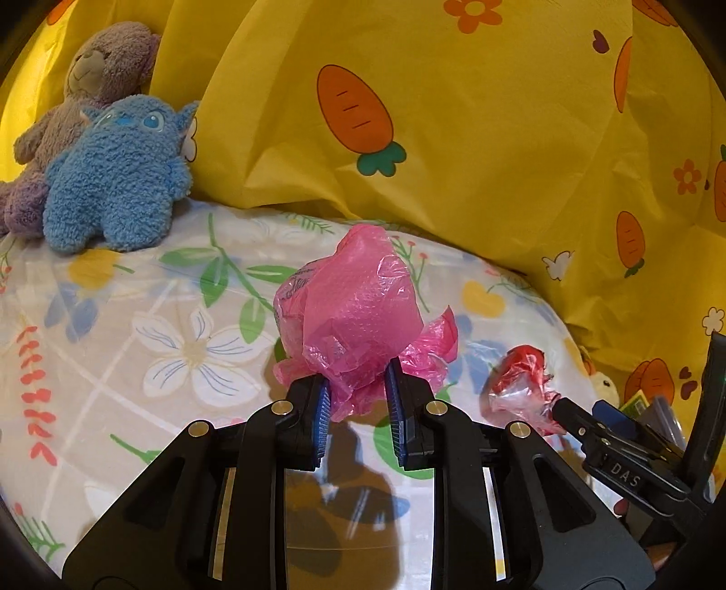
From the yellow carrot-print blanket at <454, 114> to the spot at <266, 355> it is 327 millimeters.
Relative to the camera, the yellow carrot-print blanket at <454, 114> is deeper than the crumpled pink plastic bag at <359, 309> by 170 millimeters.
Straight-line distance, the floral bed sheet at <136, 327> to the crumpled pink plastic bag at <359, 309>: 180 millimeters.
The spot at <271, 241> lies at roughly 281 millimeters from the camera.
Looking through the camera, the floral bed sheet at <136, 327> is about 158 millimeters away.
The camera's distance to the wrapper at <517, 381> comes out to 191 millimeters.
